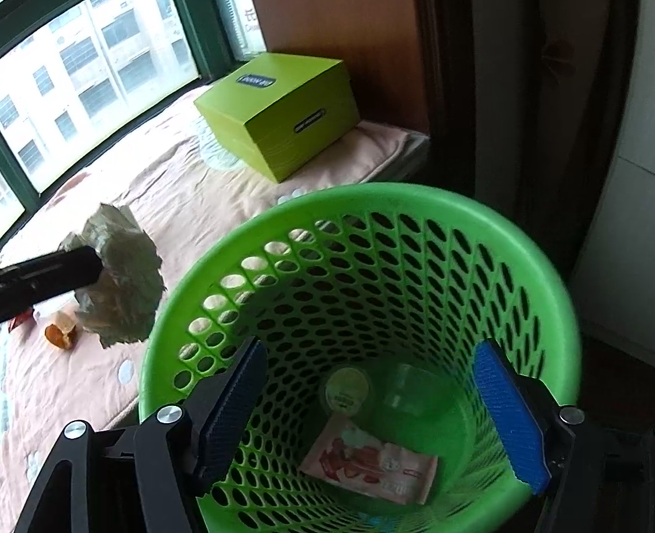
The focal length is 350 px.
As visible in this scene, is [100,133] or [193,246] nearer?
[193,246]

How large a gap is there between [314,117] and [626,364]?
90.0 cm

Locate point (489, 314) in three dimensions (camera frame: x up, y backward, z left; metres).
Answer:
(-0.038, -0.252, -0.124)

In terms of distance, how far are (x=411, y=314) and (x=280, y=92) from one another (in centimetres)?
27.4

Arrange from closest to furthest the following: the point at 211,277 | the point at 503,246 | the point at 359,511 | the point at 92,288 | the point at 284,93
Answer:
the point at 92,288, the point at 503,246, the point at 211,277, the point at 359,511, the point at 284,93

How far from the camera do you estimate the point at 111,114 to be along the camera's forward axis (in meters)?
0.749

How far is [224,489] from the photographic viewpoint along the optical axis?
18.2 cm

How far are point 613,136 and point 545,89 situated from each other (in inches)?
6.15

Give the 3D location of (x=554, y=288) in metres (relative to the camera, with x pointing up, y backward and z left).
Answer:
(-0.014, -0.169, -0.126)

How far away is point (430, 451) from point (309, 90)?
0.411 meters

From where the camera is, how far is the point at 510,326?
8.77 inches

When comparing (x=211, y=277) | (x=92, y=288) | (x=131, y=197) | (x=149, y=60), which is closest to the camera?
(x=92, y=288)

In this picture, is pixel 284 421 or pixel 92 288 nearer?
pixel 92 288

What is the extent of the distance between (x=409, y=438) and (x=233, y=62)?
98.5 centimetres

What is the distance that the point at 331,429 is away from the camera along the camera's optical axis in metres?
0.348

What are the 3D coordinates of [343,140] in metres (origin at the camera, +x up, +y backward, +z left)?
(0.152, -0.411, -0.018)

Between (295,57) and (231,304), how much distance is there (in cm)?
33.5

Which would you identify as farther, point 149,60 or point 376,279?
point 149,60

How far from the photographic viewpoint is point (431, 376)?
14.77 inches

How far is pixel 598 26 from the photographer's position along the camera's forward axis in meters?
0.330

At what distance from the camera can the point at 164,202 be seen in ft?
1.492

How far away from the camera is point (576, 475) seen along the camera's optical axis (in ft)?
0.155

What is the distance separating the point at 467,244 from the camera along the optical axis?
242 mm
